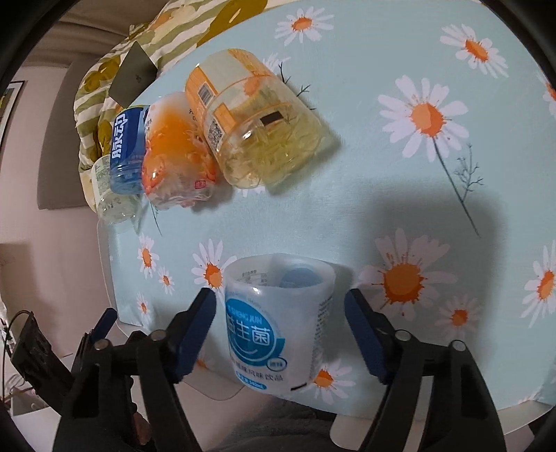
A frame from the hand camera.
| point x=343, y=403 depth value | 13.8 centimetres |
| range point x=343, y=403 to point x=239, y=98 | 23.0 centimetres |
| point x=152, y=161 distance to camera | 12.4 centimetres |
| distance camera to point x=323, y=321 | 10.5 centimetres |
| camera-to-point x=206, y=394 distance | 17.4 centimetres |
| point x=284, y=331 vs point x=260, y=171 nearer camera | point x=284, y=331 |
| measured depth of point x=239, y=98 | 8.6 centimetres |
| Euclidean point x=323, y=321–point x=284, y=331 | 2.5 centimetres |
